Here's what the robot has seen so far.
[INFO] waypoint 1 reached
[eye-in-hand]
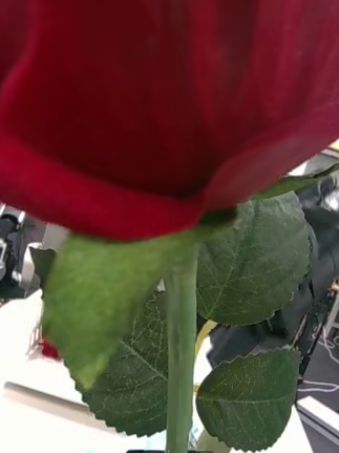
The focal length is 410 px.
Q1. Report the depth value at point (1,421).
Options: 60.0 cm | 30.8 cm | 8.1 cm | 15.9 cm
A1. 60.0 cm

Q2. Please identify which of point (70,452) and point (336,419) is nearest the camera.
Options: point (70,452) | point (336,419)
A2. point (70,452)

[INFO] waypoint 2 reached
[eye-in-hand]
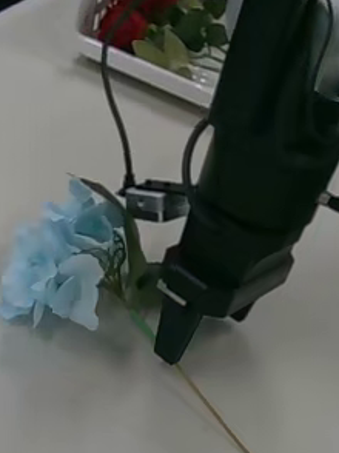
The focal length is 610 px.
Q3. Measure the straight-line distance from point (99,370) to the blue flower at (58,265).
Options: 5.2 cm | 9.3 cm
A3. 9.3 cm

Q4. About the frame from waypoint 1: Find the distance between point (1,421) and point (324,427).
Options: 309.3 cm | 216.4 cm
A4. 216.4 cm

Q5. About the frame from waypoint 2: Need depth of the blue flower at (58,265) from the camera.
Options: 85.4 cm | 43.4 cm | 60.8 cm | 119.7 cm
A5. 43.4 cm

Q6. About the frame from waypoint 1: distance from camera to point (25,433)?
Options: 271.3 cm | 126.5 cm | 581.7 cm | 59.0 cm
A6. 59.0 cm

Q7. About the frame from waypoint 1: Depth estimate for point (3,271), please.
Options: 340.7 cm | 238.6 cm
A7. 238.6 cm

